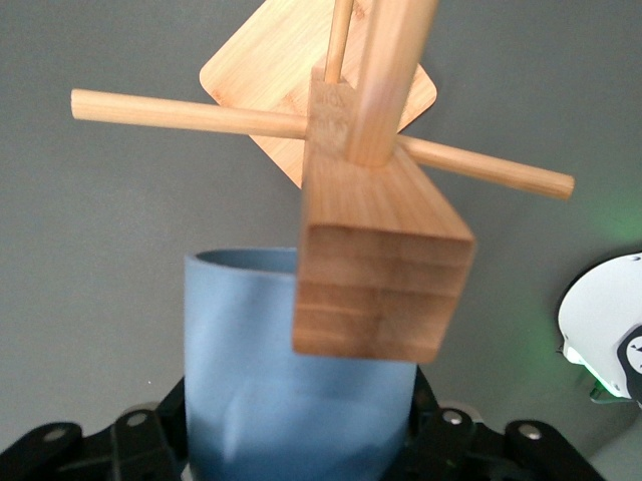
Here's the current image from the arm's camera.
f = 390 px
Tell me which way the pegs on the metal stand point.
The stand is wooden, not metal; its pegs point in several directions.
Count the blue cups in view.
There is one blue cup.
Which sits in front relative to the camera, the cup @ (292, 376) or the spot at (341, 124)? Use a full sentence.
In the comparison between the cup @ (292, 376) and the spot at (341, 124), the closer to the camera is the cup @ (292, 376).
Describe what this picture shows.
A gripper's wrist camera looks down at a blue cup between black jaws, beside a wooden stand with pegs, on a grey surface.
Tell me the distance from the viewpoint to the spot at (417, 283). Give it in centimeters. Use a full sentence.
From the viewpoint of this photo, the spot at (417, 283) is 6.7 cm away.
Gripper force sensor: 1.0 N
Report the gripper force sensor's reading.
1.0 N
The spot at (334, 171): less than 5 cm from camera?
No.
